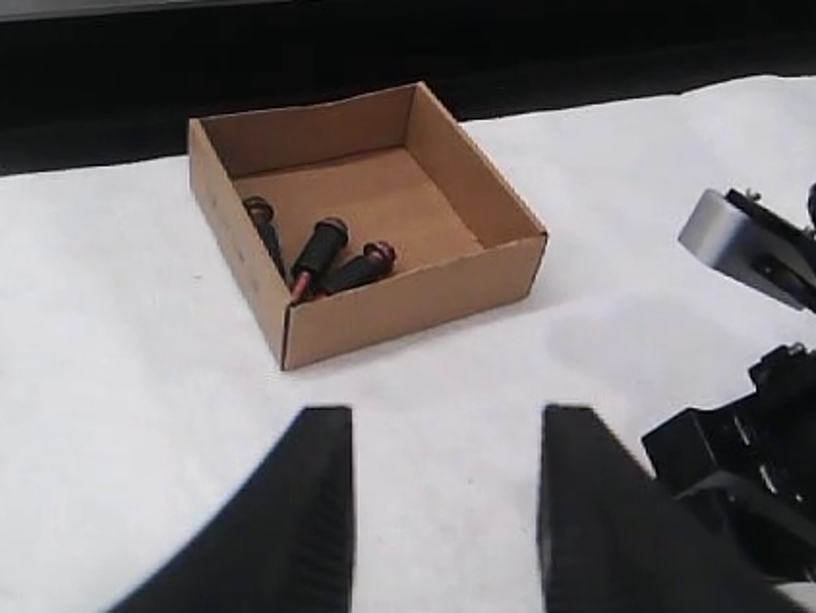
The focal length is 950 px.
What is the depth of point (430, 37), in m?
0.695
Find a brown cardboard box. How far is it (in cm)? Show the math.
Position in the image: (408, 302)
Edges: (222, 251), (496, 168)
Size in the image = √((496 − 222)² + (251 − 168)²) = 286 px
Physical size ≈ 15.7 cm
Depth = focal length × physical size ÷ size in the image = 950 × 15.7 ÷ 286 = 52.2 cm
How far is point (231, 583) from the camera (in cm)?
7.8
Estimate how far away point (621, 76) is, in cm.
74.0
